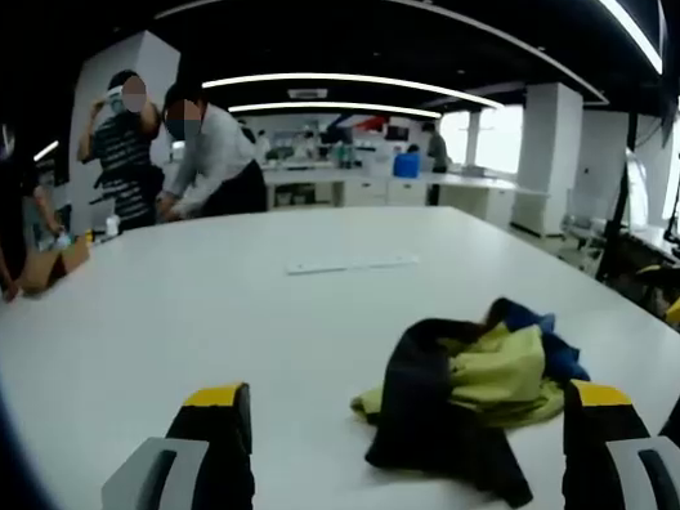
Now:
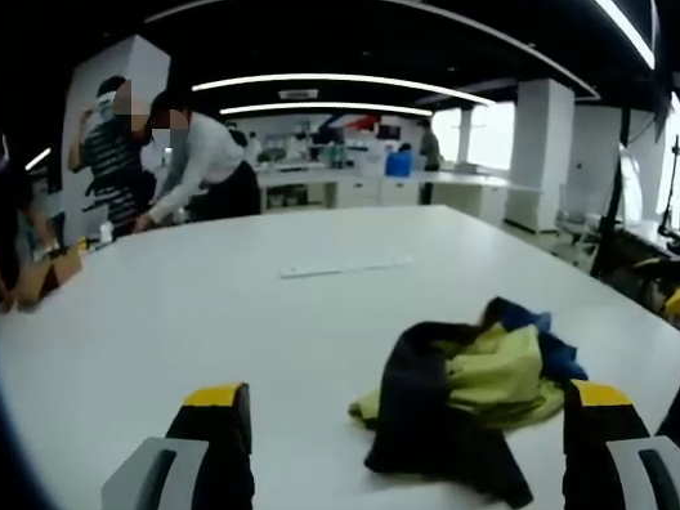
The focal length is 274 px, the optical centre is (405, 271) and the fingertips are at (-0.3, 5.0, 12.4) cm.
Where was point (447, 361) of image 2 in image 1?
[450, 358]
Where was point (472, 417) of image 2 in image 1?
[474, 415]
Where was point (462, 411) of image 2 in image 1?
[465, 408]
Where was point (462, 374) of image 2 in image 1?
[465, 371]
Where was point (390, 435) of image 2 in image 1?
[392, 431]
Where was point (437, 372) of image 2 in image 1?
[441, 369]
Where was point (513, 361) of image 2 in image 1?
[515, 360]
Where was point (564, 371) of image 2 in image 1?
[566, 372]
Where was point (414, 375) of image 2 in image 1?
[418, 371]
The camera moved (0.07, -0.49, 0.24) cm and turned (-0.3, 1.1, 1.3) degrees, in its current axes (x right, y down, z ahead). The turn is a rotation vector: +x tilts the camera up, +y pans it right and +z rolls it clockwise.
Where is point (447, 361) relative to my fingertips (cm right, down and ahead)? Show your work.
In image 1: (450, 358)
Lens distortion: small
Without the rotation = (450, 358) rotated by (0.3, -1.1, -1.3) degrees = (446, 355)
Parallax in y = 355 - 361 = -6 px, too small to triangulate
Depth by eye ≈ 26.8 cm
Right of the camera ≈ 4.3 cm
Down from the camera ≈ 9.2 cm
From the fingertips = (right, down, depth) - fingertips = (4.3, 9.2, 26.8) - (-0.3, 5.0, 12.4) = (4.6, 4.2, 14.4) cm
Would closing now pinch that exact spot? no
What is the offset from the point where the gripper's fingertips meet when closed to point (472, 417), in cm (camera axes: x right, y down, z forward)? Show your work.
In image 1: (474, 415)
Lens distortion: too large to triangulate
Depth by eye ≈ 22.0 cm
Right of the camera ≈ 6.1 cm
Down from the camera ≈ 13.4 cm
From the fingertips = (right, down, depth) - fingertips = (6.1, 13.4, 22.0) - (-0.3, 5.0, 12.4) = (6.4, 8.4, 9.6) cm
Would closing now pinch that exact spot? no
